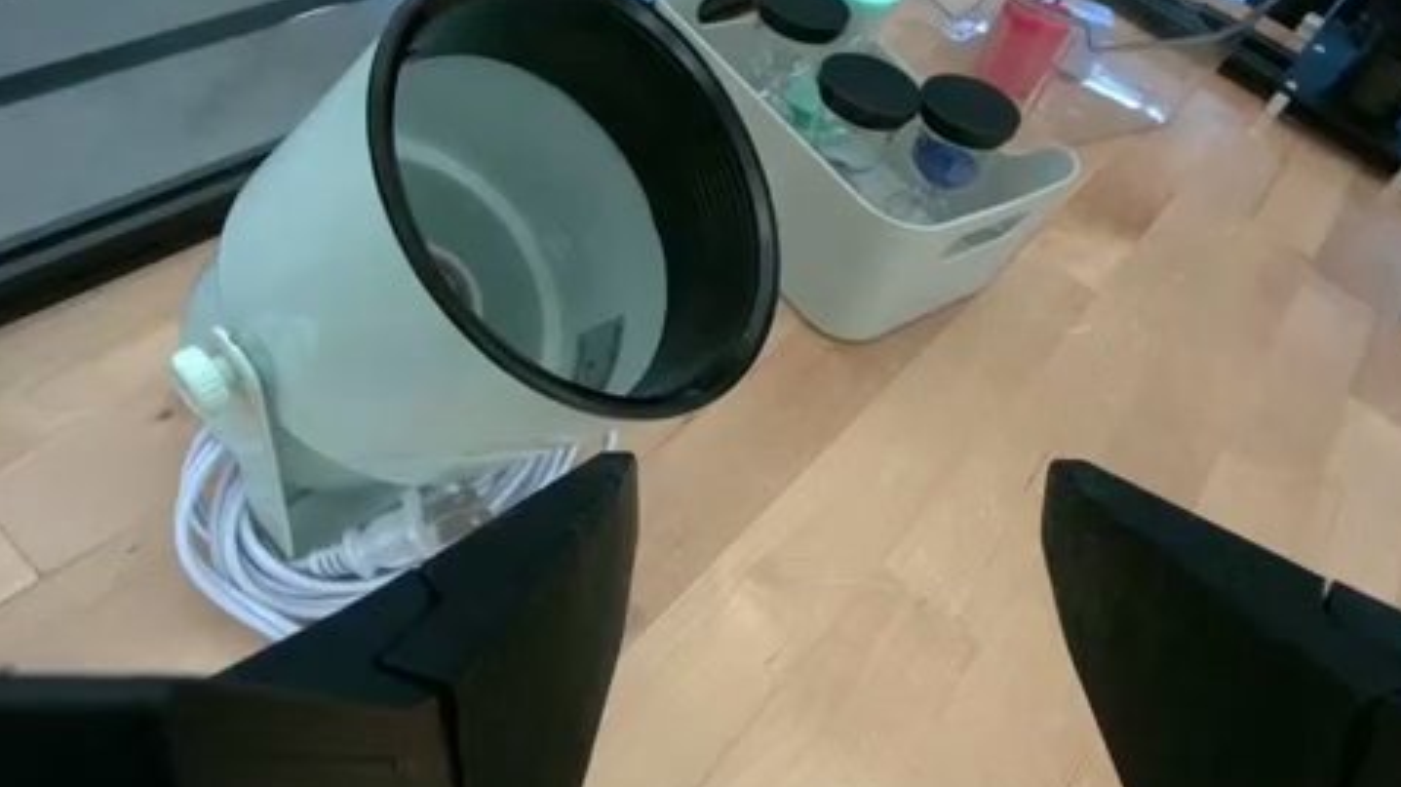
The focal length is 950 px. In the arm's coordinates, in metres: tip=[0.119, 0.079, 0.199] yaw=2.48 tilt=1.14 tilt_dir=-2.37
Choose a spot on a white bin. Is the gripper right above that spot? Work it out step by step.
White bin: pixel (878, 267)
Going straight down, the gripper lands: below the picture
Error right in the picture ≈ 0.091 m
Error up in the picture ≈ 0.234 m
Picture right, in the arm's axes = (cos(yaw), sin(yaw)) = (cos(2.48), sin(2.48)) = (-0.789, 0.614)
Picture up, in the arm's axes = (-sin(yaw), cos(yaw)) = (-0.614, -0.789)
Move = error right × picture right + error up × picture up = 0.091 × (-0.789, 0.614) + 0.234 × (-0.614, -0.789) = (-0.215, -0.129) m
Target = tip + move = (0.119, 0.079) + (-0.215, -0.129) = (-0.096, -0.050) m
Distance to move = √((-0.215)² + (-0.129)²) = 0.251 m
Lined up (within 0.02 m)? 0.251 ≥ 0.02, so no
